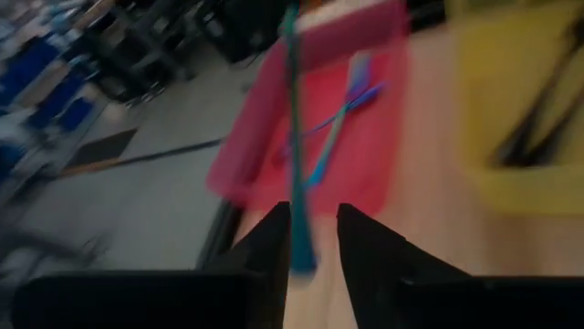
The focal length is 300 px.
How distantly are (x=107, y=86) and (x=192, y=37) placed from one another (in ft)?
3.944

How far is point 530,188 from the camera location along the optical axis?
0.178 m

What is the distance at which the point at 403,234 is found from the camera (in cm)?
24.3

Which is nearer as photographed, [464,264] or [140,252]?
[464,264]

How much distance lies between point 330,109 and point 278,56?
124 mm

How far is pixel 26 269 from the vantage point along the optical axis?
2.179 metres

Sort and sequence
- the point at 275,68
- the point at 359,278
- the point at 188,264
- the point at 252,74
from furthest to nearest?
1. the point at 252,74
2. the point at 188,264
3. the point at 275,68
4. the point at 359,278

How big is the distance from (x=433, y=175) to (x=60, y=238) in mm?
3252

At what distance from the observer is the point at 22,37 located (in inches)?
164.02

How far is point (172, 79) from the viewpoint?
344.6 centimetres

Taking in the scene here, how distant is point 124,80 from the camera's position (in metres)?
3.387

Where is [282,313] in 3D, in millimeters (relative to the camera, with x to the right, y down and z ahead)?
(-3, 38, 77)

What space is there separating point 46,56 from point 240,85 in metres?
3.854

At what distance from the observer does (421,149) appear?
0.278 metres

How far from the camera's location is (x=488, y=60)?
294 millimetres

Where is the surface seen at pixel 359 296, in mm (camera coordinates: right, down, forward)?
(18, 36, 83)

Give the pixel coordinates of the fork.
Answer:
(299, 256)

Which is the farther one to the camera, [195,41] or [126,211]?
[195,41]
